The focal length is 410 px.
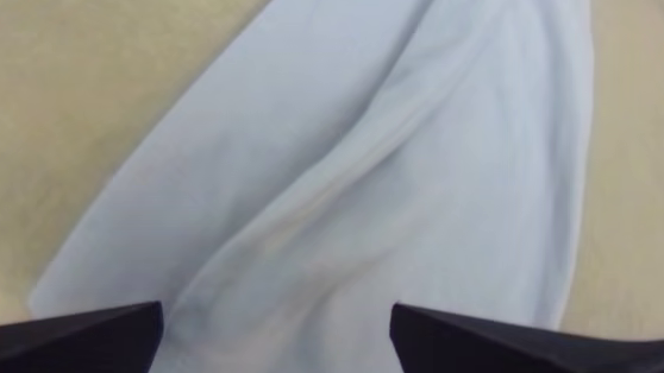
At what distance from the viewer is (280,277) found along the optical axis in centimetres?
15.0

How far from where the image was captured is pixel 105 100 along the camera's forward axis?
0.158 metres

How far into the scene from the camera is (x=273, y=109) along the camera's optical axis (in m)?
0.176

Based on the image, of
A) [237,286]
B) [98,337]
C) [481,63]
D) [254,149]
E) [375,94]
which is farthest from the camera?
[481,63]

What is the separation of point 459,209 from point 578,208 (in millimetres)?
99

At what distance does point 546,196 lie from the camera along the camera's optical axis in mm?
217

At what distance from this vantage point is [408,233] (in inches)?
7.16

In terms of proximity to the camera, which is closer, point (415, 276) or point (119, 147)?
point (119, 147)

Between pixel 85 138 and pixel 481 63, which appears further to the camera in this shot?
pixel 481 63

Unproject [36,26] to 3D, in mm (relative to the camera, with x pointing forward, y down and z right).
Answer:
(156, -85, -145)

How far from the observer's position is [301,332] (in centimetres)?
15.1

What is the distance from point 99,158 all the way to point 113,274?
0.052 m

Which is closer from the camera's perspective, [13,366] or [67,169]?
[13,366]

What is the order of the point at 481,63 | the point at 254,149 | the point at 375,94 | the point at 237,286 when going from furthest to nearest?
the point at 481,63
the point at 375,94
the point at 254,149
the point at 237,286

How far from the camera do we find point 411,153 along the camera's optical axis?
19.3 cm

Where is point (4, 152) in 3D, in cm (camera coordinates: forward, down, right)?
(13.8, -1.8, -14.2)

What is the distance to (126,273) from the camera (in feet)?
0.438

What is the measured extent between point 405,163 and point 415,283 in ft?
0.181

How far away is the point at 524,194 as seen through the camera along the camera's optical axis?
211 mm

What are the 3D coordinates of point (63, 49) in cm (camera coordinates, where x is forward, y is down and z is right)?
(15.8, -6.9, -12.5)

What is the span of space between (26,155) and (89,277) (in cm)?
6.6

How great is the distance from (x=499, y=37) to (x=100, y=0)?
9.31 inches
